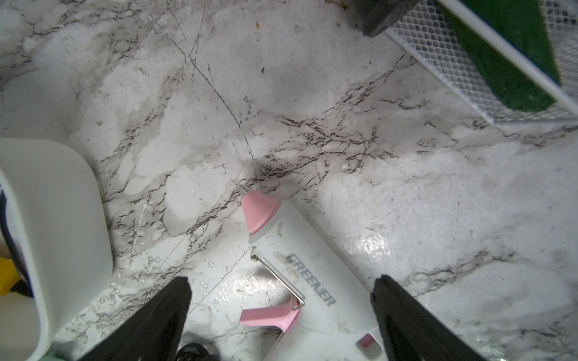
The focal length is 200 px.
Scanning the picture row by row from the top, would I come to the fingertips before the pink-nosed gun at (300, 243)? no
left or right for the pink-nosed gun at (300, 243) right
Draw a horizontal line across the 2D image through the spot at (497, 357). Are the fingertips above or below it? above
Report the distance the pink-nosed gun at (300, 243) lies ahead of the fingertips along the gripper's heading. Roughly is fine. 4 centimeters
